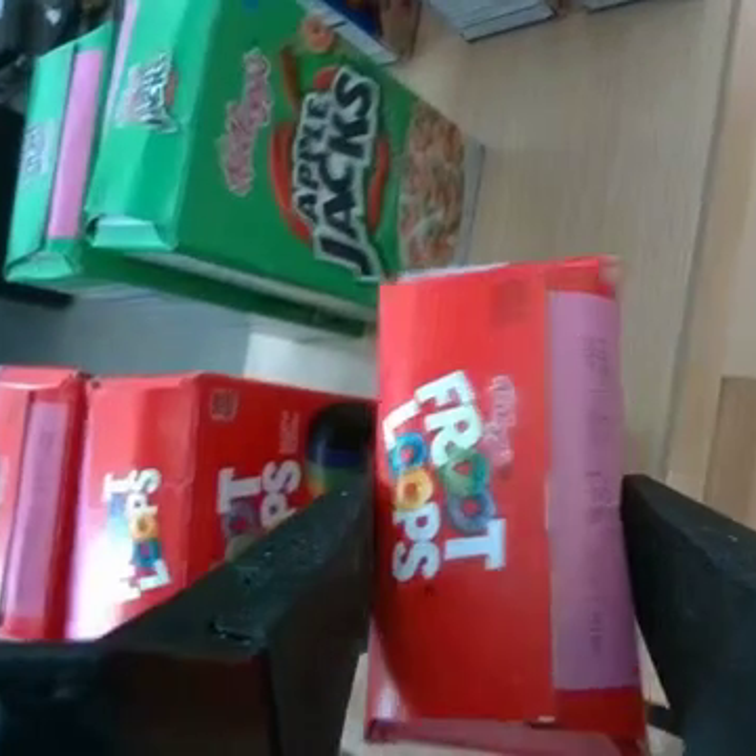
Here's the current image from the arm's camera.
In gripper coordinates, the offset from the fingertips to the green cereal box at (55,261) is 11.6 cm to the left, 2.3 cm up and 9.2 cm forward.
